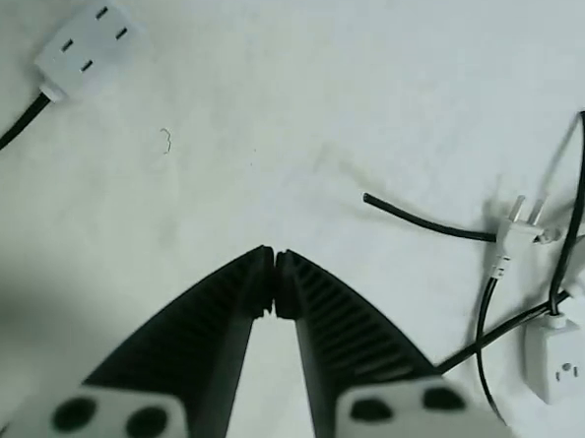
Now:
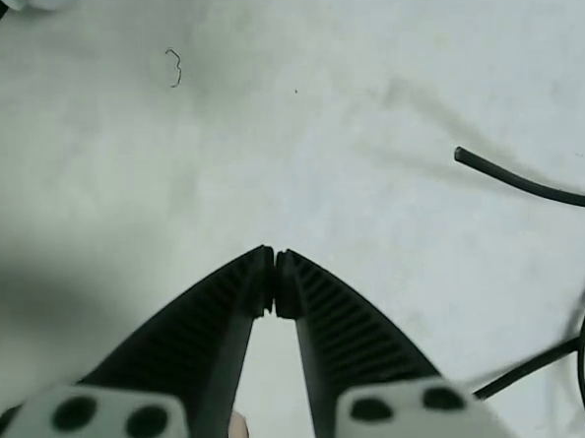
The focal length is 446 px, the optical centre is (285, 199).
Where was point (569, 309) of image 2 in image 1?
[465, 320]
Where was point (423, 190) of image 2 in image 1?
[347, 228]
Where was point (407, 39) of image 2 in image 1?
[328, 123]
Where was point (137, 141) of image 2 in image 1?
[135, 193]
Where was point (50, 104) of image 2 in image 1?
[72, 167]
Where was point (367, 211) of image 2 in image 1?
[307, 244]
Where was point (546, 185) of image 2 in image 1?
[434, 223]
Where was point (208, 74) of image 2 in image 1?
[189, 145]
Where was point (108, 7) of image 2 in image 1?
[120, 100]
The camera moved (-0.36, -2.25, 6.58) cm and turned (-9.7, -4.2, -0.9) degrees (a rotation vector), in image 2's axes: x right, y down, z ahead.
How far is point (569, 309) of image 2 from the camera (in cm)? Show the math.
In image 1: (465, 320)
Lens distortion: small
With the camera's turn undone = (465, 320) rotated by (9.7, 4.2, 0.9) degrees = (496, 247)
Parallax in x = 496 − 569 = -73 px
Pixels from centre = 496 − 285 = 211 px
Depth = (focal length × move right − pixels from centre × move ahead) / parallax = (446 × (-0.36) − 211 × 6.58) / (-73) = (-160.56 − 1388.38) / (-73) = -1548.94 / (-73) = 21.2 cm
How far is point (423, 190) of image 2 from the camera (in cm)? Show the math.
In image 1: (347, 228)
Lens distortion: small
With the camera's turn undone = (347, 228) rotated by (9.7, 4.2, 0.9) degrees = (381, 153)
Parallax in x = 381 − 423 = -42 px
Pixels from centre = 381 − 285 = 96 px
Depth = (focal length × move right − pixels from centre × move ahead) / parallax = (446 × (-0.36) − 96 × 6.58) / (-42) = (-160.56 − 631.68) / (-42) = -792.24 / (-42) = 18.9 cm
